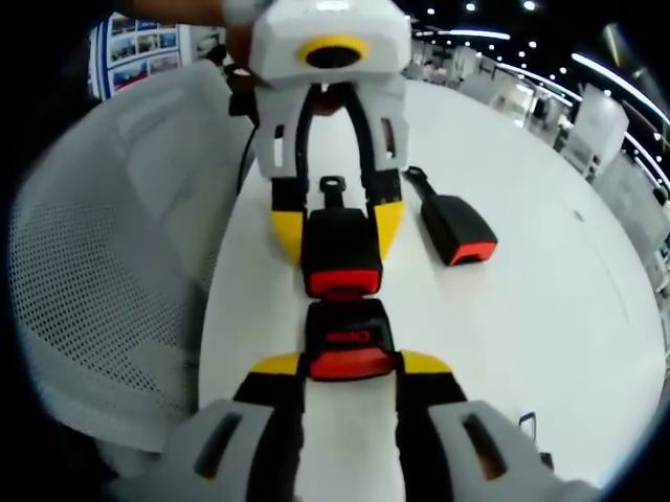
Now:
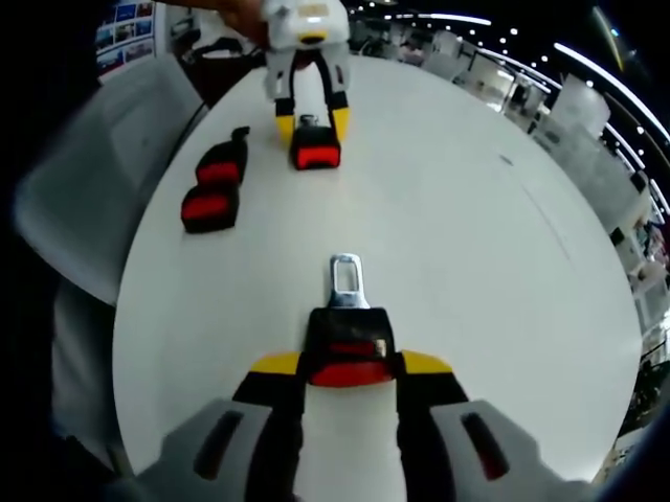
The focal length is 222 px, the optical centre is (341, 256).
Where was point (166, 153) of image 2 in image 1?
[219, 200]
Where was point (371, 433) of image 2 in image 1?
moved
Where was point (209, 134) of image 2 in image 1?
hidden
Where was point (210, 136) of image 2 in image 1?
hidden
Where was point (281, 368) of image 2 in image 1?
on the gripper
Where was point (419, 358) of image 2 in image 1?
on the gripper
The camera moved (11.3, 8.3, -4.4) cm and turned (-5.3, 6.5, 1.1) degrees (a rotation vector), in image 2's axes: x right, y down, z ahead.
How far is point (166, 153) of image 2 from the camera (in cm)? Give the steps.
In image 1: (219, 200)
Lens distortion: too large to triangulate
Estimated depth ≈ 24.1 cm
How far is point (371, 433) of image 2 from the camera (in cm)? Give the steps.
In image 1: it moved, so can't triangulate
Estimated depth ≈ 10.6 cm
